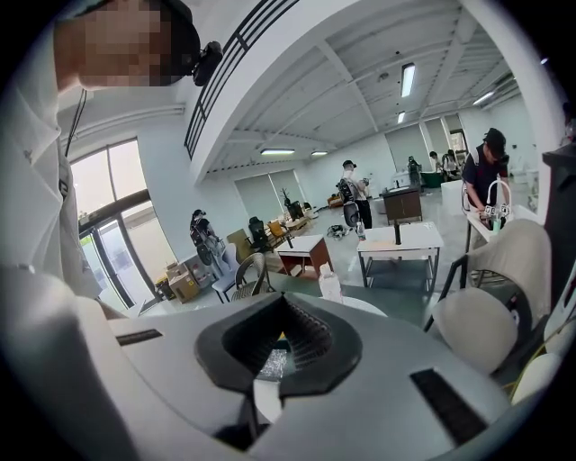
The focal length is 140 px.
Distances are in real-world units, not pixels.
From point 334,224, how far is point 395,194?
81.95 inches

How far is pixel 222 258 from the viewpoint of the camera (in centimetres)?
193.7

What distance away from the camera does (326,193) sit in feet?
19.226

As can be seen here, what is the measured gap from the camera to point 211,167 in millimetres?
3325

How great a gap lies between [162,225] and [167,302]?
1.927m

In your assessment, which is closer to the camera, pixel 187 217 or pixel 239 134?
pixel 239 134

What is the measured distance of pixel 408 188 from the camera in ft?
7.309

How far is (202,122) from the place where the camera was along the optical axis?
7.130 feet

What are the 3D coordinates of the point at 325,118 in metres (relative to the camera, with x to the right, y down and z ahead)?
(0.948, -2.613, 2.713)

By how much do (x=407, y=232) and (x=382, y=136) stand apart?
506.8 cm

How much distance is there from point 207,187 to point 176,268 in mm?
2350

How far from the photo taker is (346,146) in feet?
15.806

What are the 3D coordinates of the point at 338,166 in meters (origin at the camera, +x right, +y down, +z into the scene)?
(2.201, -2.522, 5.203)

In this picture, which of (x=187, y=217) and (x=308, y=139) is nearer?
(x=187, y=217)

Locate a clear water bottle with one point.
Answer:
(329, 284)

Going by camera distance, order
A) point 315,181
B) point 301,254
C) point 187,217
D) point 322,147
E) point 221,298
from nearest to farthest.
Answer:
point 301,254
point 221,298
point 187,217
point 322,147
point 315,181

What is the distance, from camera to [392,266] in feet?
3.818

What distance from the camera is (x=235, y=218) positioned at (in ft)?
13.500
